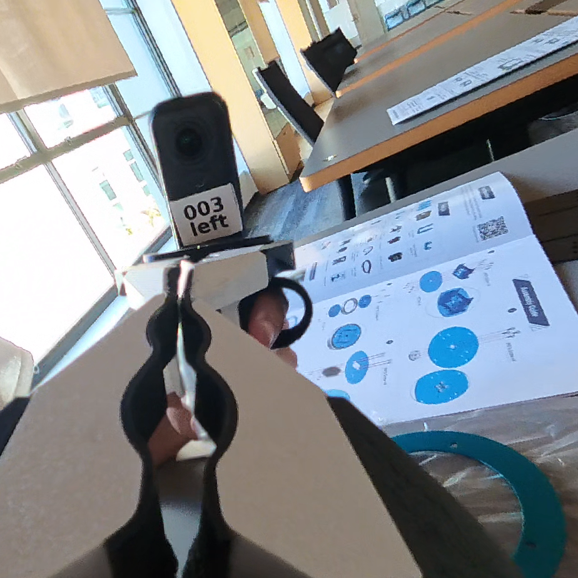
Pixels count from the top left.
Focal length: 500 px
Q: The spot at x=317, y=174 or the spot at x=419, y=413: which one is farther away from the camera?
A: Of the spot at x=317, y=174 and the spot at x=419, y=413, the camera is farther from the spot at x=317, y=174.
Q: Give me the range from the camera to the spot at x=128, y=192.
A: The spot at x=128, y=192 has a depth from the camera of 357 cm.
Q: I'm trying to tell which is farther from the camera, the spot at x=102, y=391 or the spot at x=96, y=82.
A: In this photo, of the spot at x=102, y=391 and the spot at x=96, y=82, the more distant one is the spot at x=96, y=82.
Q: Tell me the distance between the camera and the spot at x=59, y=166.
A: The estimated depth of the spot at x=59, y=166 from the camera is 290 cm.
Q: How far into the scene is the spot at x=109, y=287, counting from the camera?
A: From where the picture was taken, the spot at x=109, y=287 is about 290 cm away.
Q: I need the actual distance from the spot at x=102, y=391 to the spot at x=419, y=413, not the on-screen one.
A: Measured in 3D, the distance from the spot at x=102, y=391 to the spot at x=419, y=413 is 28 cm.
Q: Distance, the spot at x=317, y=174 to the spot at x=59, y=166?
A: Straight-line distance, the spot at x=317, y=174 to the spot at x=59, y=166: 233 cm.
